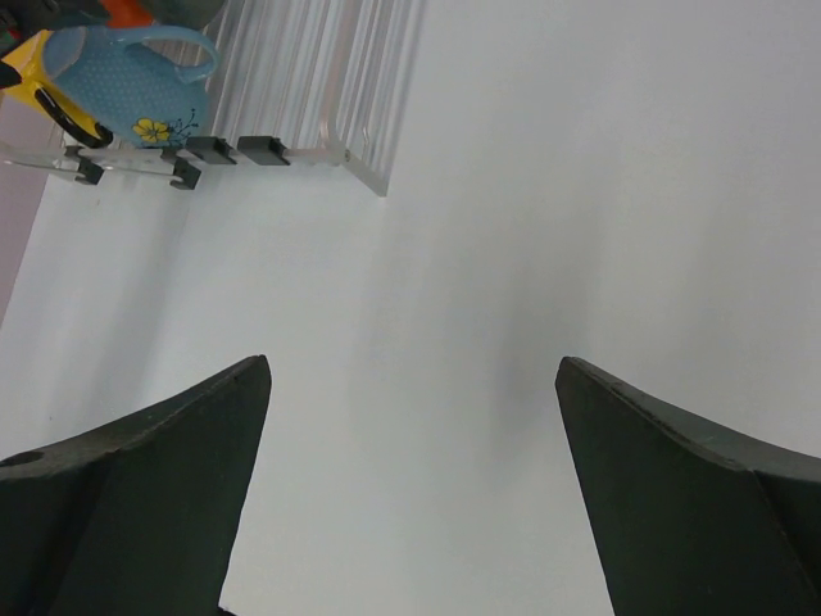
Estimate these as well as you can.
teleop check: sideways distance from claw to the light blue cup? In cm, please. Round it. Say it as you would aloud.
Twenty-two centimetres to the left.

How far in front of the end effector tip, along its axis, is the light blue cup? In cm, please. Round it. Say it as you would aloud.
Thirty-one centimetres.

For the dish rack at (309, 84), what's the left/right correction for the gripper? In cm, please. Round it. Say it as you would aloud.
Ten centimetres to the left.

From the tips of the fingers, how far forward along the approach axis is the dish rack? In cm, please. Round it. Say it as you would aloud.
Thirty-eight centimetres.

